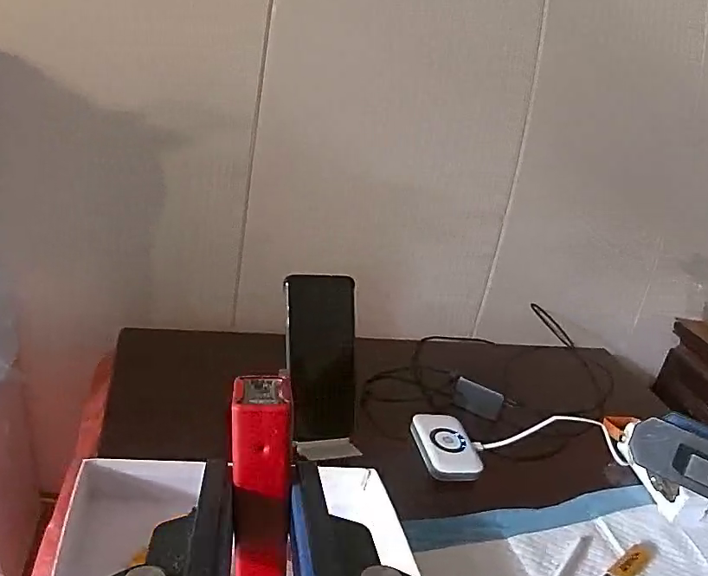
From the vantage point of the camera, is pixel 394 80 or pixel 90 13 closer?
pixel 90 13

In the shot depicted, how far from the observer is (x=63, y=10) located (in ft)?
1.75

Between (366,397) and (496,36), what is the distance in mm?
534

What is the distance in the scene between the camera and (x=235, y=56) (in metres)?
0.62

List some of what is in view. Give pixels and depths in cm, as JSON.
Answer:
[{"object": "white tray", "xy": [134, 506], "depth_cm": 38.3}, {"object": "long red box", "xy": [260, 470], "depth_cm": 10.2}, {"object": "phone", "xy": [318, 358], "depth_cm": 51.6}, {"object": "white stick", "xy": [565, 566], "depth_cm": 42.0}, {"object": "white charger", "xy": [446, 444], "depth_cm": 54.2}]

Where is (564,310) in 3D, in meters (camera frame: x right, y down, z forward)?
(0.381, 0.031, 0.910)

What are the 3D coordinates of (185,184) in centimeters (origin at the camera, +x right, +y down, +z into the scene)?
(-21.4, -13.8, 66.3)

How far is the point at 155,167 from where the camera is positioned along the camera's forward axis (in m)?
0.64

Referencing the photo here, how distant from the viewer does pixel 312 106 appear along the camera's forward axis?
67.0cm

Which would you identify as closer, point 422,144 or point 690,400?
point 422,144

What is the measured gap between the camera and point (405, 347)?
77.3 cm

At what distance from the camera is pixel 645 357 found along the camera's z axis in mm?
1024

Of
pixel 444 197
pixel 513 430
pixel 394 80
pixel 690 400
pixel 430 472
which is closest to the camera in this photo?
pixel 430 472

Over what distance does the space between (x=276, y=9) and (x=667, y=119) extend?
2.290 ft

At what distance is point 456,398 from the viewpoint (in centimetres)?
64.7

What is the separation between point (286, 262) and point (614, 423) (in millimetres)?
511

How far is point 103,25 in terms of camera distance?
1.824 feet

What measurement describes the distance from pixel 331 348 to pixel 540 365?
0.45 meters
